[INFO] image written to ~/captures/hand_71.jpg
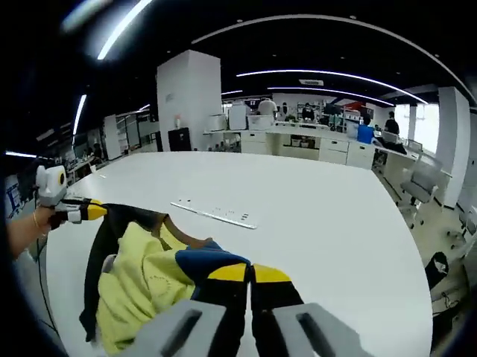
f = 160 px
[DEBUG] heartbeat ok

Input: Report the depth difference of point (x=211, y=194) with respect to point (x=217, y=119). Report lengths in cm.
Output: Roughly -177 cm.
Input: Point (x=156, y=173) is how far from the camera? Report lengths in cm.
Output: Roughly 75 cm.
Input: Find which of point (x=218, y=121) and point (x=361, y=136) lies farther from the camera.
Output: Point (x=218, y=121).
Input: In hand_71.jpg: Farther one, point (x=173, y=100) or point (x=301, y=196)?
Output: Point (x=173, y=100).
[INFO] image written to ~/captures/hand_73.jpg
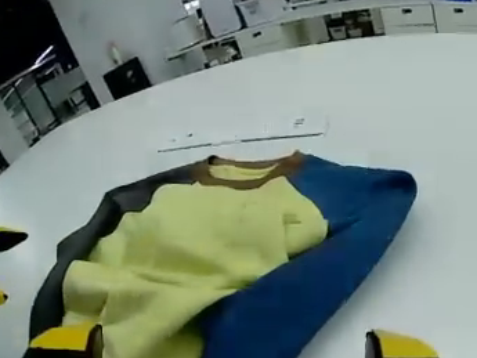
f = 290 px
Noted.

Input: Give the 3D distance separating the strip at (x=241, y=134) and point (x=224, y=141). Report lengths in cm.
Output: Roughly 3 cm.
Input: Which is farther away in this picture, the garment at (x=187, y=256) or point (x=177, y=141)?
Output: Point (x=177, y=141).
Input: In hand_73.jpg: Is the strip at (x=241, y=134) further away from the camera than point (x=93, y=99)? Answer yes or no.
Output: No.
